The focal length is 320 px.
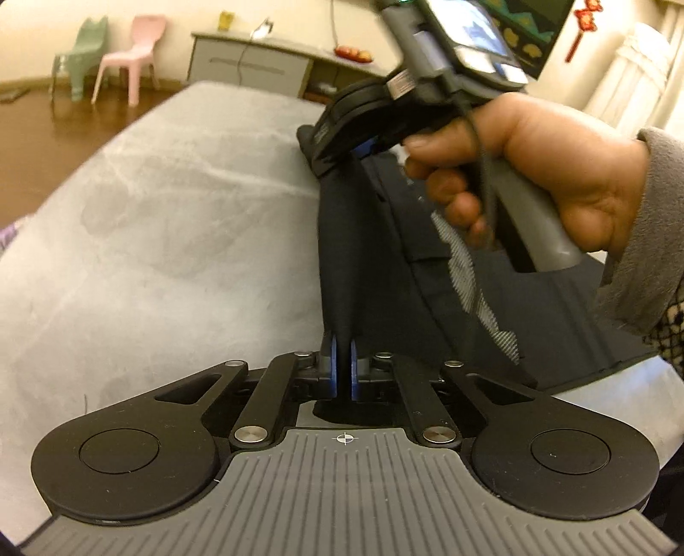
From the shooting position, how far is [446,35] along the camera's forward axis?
0.128 m

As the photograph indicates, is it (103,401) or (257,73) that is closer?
(103,401)

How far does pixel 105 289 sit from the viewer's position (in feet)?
0.607

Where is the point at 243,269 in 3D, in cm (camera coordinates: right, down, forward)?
(-7.9, -0.3, 23.7)

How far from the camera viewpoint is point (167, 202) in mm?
262

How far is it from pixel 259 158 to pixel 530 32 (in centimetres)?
215.3

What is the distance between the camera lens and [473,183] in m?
0.172

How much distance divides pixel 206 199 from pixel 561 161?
11.10 inches

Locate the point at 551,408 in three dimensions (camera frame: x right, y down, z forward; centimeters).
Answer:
(5.0, 3.3, 6.2)

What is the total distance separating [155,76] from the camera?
1.595 metres

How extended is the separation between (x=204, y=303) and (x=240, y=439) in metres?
0.165

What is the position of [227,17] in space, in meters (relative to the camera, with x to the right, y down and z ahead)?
(-0.734, -1.571, 1.404)

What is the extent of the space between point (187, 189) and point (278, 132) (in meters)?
0.185

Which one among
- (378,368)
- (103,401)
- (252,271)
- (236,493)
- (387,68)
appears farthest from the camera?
(387,68)

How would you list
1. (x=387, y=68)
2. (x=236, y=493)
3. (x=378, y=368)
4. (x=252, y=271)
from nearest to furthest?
(x=236, y=493)
(x=378, y=368)
(x=252, y=271)
(x=387, y=68)

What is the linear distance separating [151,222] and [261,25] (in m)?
1.812

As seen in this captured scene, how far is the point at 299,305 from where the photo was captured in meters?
0.231

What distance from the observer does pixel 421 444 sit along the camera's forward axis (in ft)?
0.194

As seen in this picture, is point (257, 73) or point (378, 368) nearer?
point (378, 368)

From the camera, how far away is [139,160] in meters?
0.296

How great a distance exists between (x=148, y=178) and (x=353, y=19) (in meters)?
1.882

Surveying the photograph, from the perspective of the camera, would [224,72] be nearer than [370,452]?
No

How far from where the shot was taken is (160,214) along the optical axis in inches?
9.81
